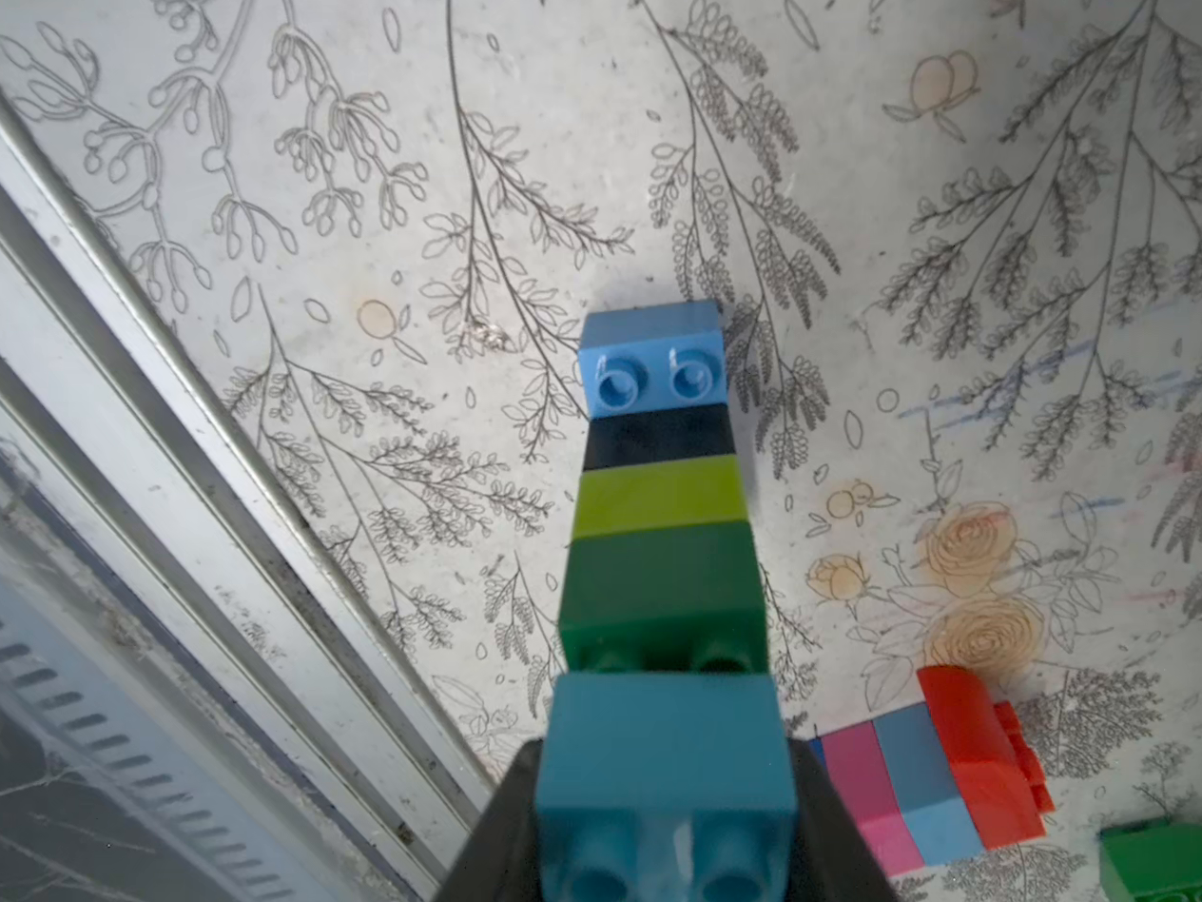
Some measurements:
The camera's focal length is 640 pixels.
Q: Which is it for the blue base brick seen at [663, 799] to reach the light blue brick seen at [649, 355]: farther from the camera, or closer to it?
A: farther
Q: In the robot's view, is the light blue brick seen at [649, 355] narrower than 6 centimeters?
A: Yes.
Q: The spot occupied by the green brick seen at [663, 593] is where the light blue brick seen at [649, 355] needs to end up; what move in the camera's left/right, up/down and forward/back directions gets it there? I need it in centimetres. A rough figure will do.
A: right: 0 / down: 4 / back: 4
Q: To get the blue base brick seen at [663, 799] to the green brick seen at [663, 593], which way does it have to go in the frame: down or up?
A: up
